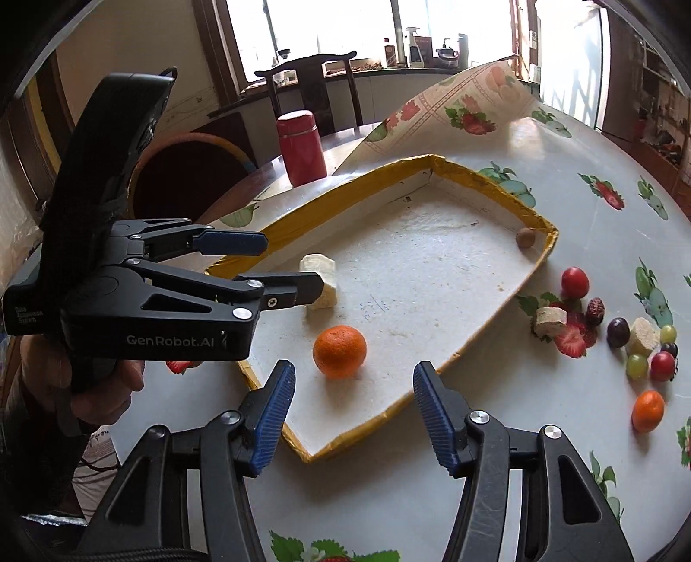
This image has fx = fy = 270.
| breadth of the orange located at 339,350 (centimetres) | 3 |
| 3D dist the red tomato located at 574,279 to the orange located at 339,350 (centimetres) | 22 |
